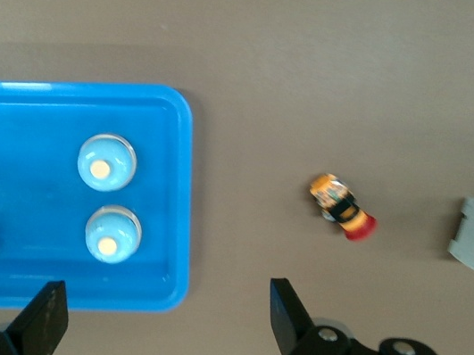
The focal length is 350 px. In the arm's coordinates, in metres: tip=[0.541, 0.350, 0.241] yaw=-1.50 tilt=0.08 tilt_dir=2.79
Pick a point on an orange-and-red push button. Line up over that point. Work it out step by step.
Orange-and-red push button: at (340, 207)
Where the gripper would land: (185, 177)
Gap right in the image: about 0.171 m
Gap up in the image: about -0.037 m
Image right, in the arm's axes = (cos(yaw), sin(yaw)) = (cos(-1.50), sin(-1.50)) = (0.071, -0.997)
Image up, in the arm's axes = (-sin(yaw), cos(yaw)) = (0.997, 0.071)
Move = gap right * image right + gap up * image up = 0.171 * (0.071, -0.997) + (-0.037) * (0.997, 0.071) = (-0.025, -0.173) m
New position = tip + move = (0.541, 0.350) + (-0.025, -0.173) = (0.516, 0.177) m
Length of the move = sqrt((-0.025)^2 + (-0.173)^2) = 0.175 m
Already lined up (within 0.02 m)? 0.175 >= 0.02, so no
